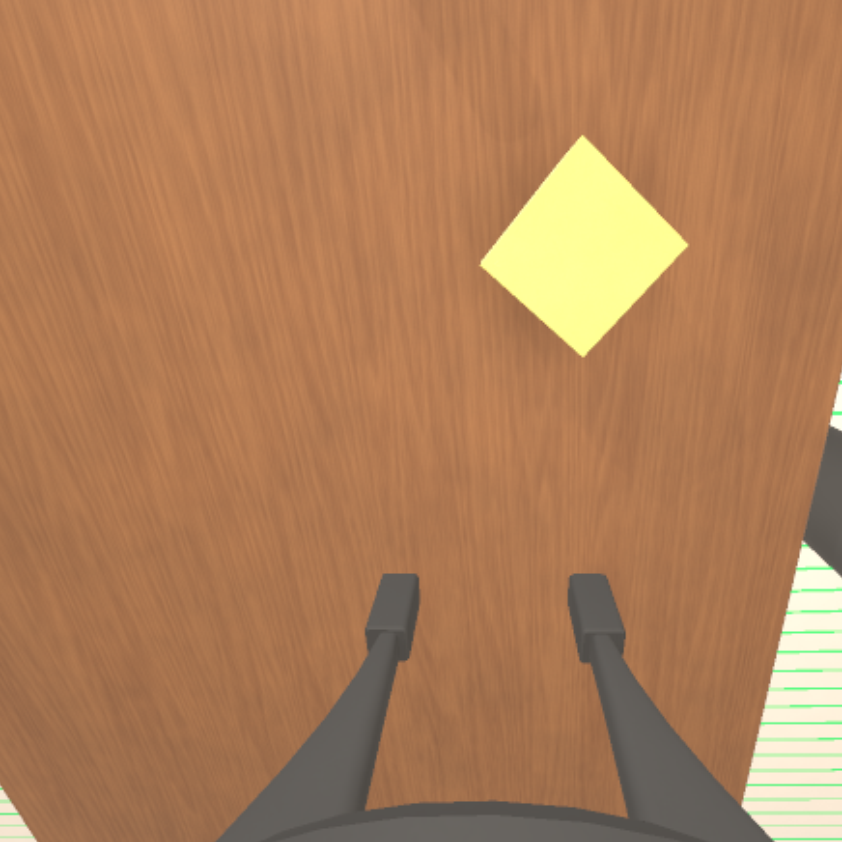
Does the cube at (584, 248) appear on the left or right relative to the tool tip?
right
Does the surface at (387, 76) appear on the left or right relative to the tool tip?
left
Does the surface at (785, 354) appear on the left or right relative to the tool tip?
right
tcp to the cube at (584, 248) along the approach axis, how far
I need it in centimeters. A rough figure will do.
11 centimeters
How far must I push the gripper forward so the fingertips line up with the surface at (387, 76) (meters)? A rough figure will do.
0.17 meters
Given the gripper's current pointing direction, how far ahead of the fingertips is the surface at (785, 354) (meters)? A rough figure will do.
0.17 meters
